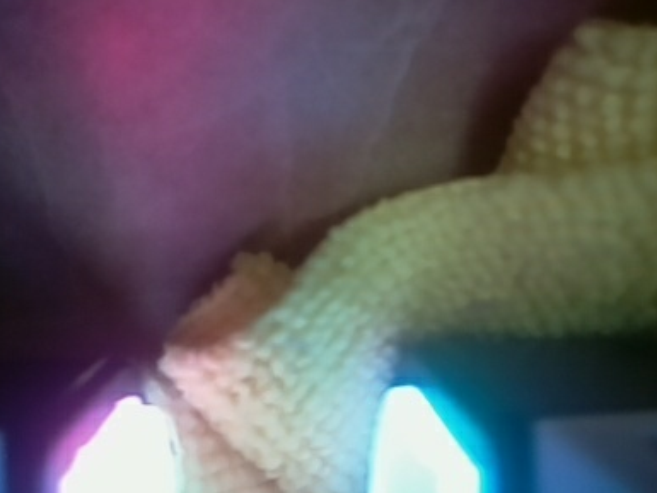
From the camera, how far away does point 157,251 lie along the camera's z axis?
0.267 ft

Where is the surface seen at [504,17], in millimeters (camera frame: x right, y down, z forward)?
(25, -32, 79)

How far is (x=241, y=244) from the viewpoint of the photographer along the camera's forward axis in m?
0.083

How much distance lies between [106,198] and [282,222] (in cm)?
2.6

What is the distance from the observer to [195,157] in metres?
0.078

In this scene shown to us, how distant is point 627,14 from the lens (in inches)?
3.19

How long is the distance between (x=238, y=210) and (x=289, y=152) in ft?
0.037

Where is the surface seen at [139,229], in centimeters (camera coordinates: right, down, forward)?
(-2.8, -0.2, 8.0)

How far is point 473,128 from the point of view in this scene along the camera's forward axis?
83 mm

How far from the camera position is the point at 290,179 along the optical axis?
82mm

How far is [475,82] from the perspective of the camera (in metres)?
0.081

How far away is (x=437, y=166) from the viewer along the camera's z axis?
0.275 ft

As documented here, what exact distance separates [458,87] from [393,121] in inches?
0.41

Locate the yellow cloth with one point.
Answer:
(625, 237)
